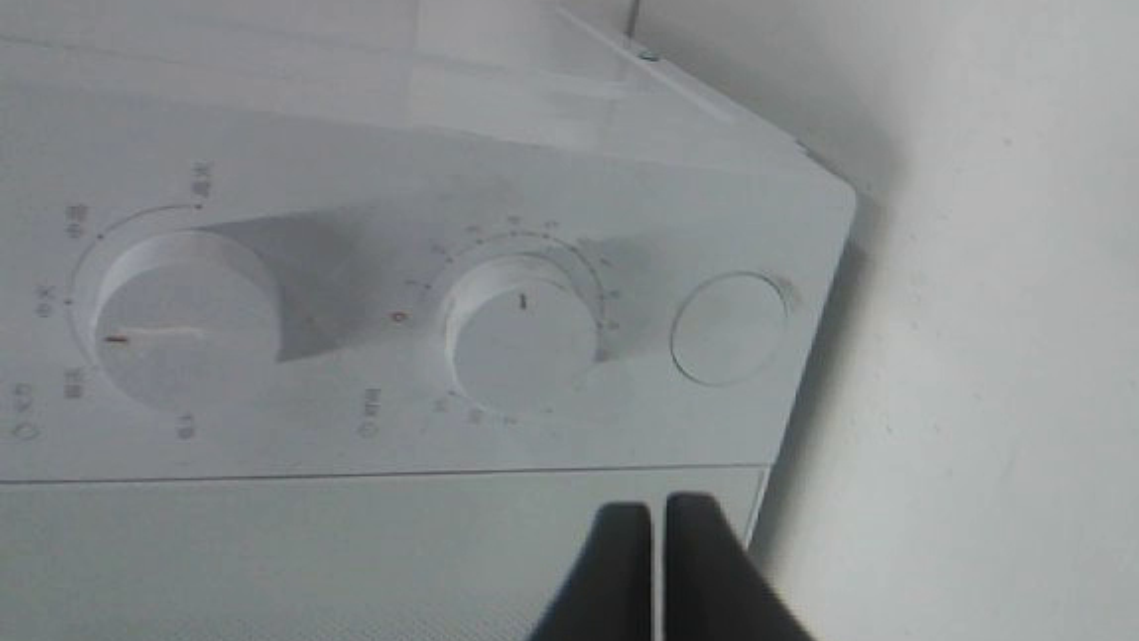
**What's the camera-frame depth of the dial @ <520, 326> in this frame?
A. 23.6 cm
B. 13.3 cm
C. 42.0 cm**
A.

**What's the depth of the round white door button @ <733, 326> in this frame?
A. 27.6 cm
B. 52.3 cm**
A.

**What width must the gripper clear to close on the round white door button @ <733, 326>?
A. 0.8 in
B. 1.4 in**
B.

